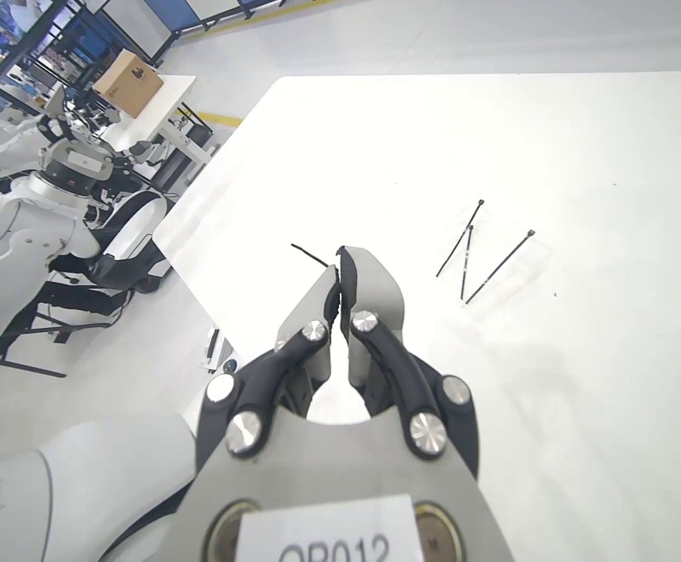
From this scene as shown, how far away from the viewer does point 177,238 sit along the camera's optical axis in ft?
1.878

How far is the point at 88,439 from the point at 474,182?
664 millimetres

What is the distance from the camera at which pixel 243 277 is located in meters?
0.429

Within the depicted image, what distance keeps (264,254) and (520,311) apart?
378 millimetres

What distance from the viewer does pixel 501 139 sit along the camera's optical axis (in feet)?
1.053

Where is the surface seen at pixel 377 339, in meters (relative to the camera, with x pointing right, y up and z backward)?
(0.011, -0.023, -0.077)

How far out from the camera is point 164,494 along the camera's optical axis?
0.335 metres

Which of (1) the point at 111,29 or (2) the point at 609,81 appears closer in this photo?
(2) the point at 609,81

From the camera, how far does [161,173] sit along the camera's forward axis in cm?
218.2

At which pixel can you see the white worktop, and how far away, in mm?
(425, 132), 380 mm

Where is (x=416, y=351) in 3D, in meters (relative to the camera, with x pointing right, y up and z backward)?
(0.081, -0.094, -0.270)

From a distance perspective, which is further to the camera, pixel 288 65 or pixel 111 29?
pixel 111 29

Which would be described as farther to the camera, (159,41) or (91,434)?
(159,41)

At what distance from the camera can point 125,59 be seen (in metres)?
1.248

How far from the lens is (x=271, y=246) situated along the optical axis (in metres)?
0.431

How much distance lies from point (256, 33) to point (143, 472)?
11.388 ft

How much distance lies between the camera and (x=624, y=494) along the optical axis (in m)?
0.174

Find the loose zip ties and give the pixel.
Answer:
[465,262]

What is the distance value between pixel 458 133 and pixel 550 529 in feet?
1.422
